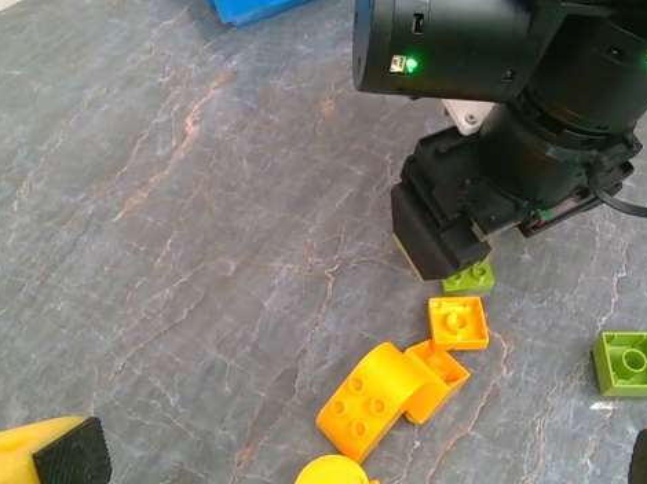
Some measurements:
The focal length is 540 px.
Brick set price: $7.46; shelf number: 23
Q: If I'm looking through this camera, how far away is the green square brick seen at column 632, row 362? Use cm. Return JSON.
A: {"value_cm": 29.6}
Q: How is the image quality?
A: The scene is evenly lit and clear enough to make out the objects, though a little soft and grainy.
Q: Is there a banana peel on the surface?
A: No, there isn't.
Q: How long would a straight line from the orange square seen at column 459, row 322 to the spot at column 421, row 248 be? Use cm. Return JSON.
A: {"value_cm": 6.2}
Q: How far does the green square brick seen at column 632, row 362 sit from the orange curved brick seen at column 372, row 400? Use cm. Return JSON.
A: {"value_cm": 15.3}
Q: How far is the spot at column 255, row 323 located from the spot at column 94, row 304? Use cm. Return JSON.
A: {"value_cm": 11.2}
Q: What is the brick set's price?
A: $7.46
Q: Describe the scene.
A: A black robot arm or gripper with a small green light reaches over a grey, veined surface. Orange, yellow and green toy bricks lie scattered near it, and part of a blue object shows at the top edge. A yellow and black object pokes in at the bottom left.
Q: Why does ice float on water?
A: Ice is less dense than liquid water because its molecules spread out as it freezes.
